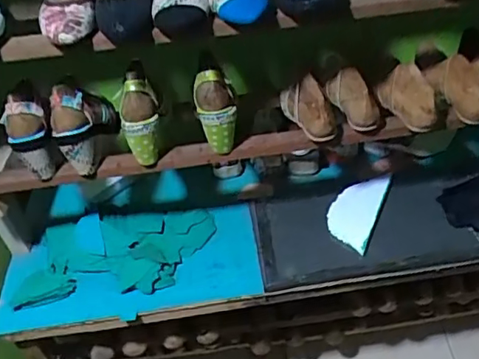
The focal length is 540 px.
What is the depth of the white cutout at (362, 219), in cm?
114.2
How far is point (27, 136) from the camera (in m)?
0.840
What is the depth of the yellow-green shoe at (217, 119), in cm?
89.6
